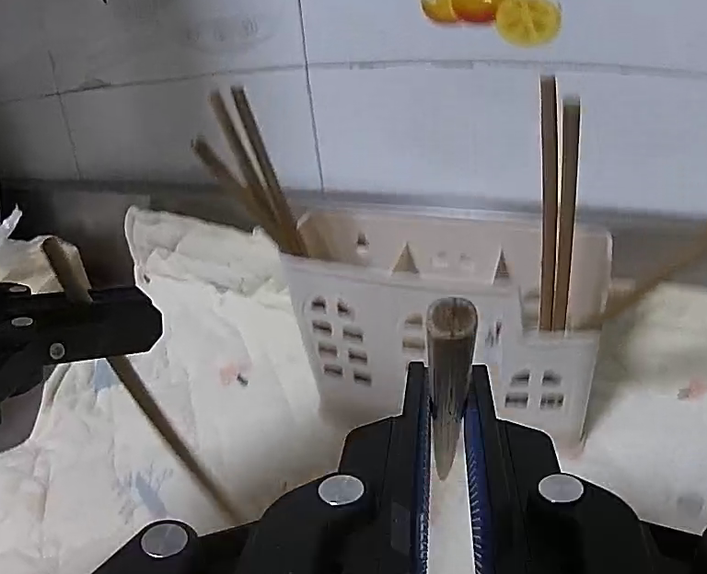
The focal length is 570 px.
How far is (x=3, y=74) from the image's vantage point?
0.581 meters

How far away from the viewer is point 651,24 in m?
0.311

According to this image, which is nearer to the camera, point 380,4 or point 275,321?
point 380,4

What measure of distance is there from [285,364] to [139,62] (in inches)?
12.50

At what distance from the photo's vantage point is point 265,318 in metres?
0.511

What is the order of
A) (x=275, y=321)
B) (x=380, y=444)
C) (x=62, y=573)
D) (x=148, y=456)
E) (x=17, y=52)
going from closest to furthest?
(x=380, y=444) → (x=62, y=573) → (x=148, y=456) → (x=275, y=321) → (x=17, y=52)

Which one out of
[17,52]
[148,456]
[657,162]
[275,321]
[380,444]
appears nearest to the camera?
[380,444]

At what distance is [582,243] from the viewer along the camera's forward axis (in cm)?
32.1

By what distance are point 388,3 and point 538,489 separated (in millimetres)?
381

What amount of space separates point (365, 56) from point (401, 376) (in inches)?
9.40

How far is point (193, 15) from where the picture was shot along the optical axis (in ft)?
1.449

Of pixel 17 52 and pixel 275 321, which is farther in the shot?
pixel 17 52

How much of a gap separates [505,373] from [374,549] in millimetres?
267

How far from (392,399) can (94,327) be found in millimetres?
242

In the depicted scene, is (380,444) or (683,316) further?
(683,316)

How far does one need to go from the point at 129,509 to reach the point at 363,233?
0.848 feet

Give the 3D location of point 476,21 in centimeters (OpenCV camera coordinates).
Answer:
(8.3, -18.6, 36.0)

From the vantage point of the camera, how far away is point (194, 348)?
1.639 feet

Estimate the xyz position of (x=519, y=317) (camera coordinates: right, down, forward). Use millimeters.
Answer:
(89, 17, 295)

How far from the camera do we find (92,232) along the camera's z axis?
0.610 m

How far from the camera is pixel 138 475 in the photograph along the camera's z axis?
1.273ft

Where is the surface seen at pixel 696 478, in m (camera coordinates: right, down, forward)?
(0.219, 0.133, 0.308)

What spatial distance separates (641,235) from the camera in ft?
1.236
